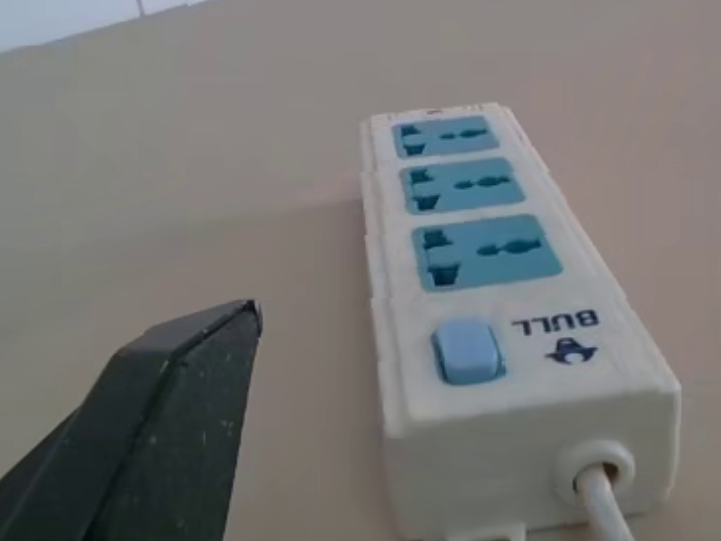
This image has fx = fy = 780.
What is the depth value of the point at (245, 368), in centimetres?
Approximately 10.2 centimetres.
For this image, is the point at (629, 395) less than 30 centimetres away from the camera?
Yes.
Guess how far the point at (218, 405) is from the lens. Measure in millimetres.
Approximately 90 millimetres.
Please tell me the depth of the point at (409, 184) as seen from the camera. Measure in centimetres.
Approximately 22.9 centimetres.
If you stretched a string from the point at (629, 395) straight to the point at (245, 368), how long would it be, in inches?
Approximately 2.9 inches.
